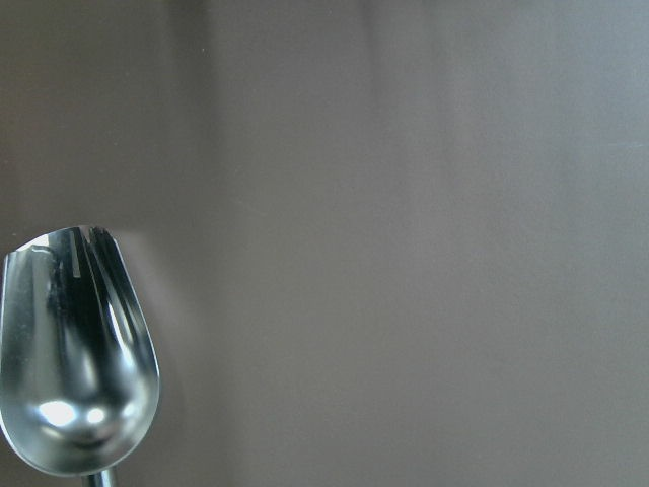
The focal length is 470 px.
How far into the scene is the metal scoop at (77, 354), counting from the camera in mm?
292 mm
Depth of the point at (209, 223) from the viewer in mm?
313 mm
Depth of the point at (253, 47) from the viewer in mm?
305 mm
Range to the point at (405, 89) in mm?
311 mm
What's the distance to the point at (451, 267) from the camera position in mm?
322 mm
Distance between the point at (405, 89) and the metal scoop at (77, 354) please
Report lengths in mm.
269 mm
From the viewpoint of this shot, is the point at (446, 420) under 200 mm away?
no
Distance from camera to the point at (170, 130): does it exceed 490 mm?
no
